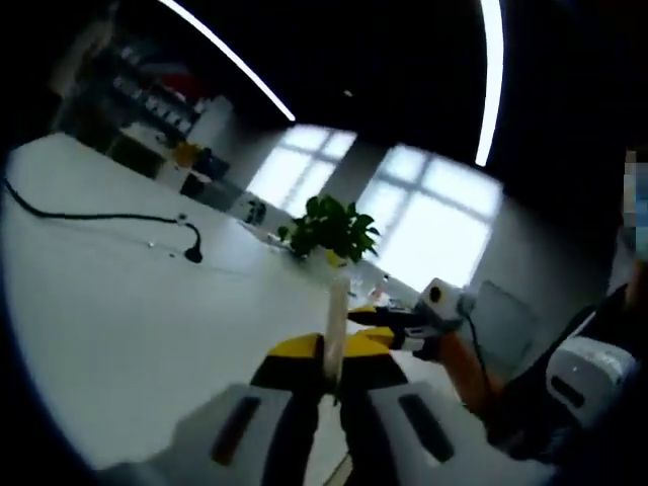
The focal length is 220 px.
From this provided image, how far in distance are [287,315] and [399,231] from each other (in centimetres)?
232.8

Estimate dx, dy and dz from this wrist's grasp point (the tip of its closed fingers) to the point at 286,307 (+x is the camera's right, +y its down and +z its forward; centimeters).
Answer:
(-8.8, 8.6, 29.1)

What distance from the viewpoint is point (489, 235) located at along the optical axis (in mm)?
2007

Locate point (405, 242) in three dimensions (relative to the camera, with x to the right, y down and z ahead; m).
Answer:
(0.904, 0.018, 2.432)

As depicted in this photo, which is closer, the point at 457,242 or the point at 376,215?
the point at 457,242

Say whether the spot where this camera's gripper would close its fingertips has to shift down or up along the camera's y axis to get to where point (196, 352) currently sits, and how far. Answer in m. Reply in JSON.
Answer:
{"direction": "down", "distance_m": 0.060}

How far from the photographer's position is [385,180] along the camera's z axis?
2.748 m

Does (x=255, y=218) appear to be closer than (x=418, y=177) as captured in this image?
No

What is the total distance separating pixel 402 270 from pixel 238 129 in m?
4.628

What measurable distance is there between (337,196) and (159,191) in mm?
2577

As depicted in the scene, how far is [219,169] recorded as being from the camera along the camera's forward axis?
2831mm

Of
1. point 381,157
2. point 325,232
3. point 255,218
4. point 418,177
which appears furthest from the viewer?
point 255,218

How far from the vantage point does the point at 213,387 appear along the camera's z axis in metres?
0.132

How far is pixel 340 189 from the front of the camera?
9.818 ft

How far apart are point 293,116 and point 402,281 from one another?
3.457 m

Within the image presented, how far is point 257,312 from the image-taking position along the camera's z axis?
32.3 cm

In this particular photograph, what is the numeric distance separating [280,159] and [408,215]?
2.569 metres

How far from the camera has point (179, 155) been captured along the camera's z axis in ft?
6.574

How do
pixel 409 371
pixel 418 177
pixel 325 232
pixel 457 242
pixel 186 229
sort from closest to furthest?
pixel 409 371, pixel 186 229, pixel 325 232, pixel 457 242, pixel 418 177

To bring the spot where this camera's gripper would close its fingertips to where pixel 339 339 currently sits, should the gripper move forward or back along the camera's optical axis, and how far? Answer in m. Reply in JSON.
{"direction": "back", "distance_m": 0.033}

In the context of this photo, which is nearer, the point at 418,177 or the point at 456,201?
the point at 456,201

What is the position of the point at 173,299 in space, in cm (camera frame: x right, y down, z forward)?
(-19.5, 7.3, 20.4)

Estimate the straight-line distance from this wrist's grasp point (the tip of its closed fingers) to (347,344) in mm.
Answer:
32

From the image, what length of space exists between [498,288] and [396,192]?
174.3cm

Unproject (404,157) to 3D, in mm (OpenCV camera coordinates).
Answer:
(1058, -1188, 2718)

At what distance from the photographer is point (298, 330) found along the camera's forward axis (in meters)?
0.347

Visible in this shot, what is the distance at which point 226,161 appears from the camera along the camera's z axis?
14.085 ft
